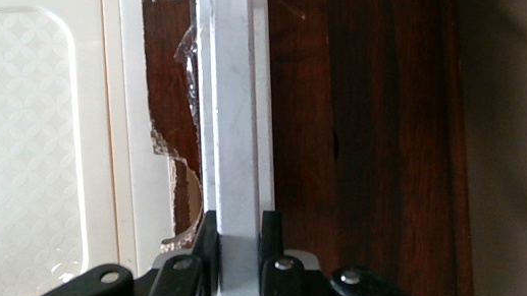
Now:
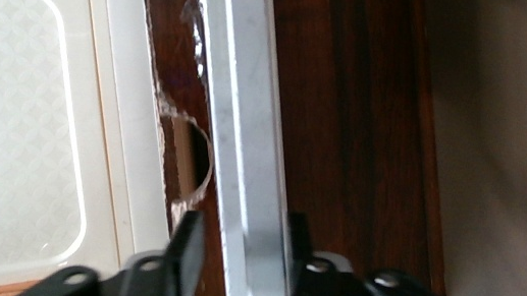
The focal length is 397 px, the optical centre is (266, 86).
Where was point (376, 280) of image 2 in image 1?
on the gripper
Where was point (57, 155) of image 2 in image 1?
[61, 184]
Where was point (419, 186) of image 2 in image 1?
[449, 232]
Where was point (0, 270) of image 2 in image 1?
out of view
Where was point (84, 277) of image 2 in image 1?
on the gripper
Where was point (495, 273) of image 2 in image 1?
out of view
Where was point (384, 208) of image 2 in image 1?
[411, 254]
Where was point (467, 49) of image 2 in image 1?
[509, 87]
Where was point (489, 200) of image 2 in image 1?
out of view
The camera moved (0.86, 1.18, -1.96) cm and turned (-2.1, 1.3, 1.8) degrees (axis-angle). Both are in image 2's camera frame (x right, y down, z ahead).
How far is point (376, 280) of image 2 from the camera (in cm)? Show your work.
Match in image 1: it moves with the camera, so can't triangulate
Estimated depth: about 10.6 cm
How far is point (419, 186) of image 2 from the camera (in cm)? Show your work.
Match in image 1: (449, 232)
Lens distortion: small
With the camera's turn undone = (449, 232) rotated by (2.1, -1.3, -1.8) degrees = (440, 209)
Shift in y = 209 - 186 = 23 px
Pixels from centre = 209 - 86 = 123 px
Depth = (focal length * move down - pixels from centre * move ahead) / shift = (397 * 1.18 - 123 * (-1.96)) / 23 = (468.46 - (-241.08)) / 23 = 709.54 / 23 = 30.8 cm
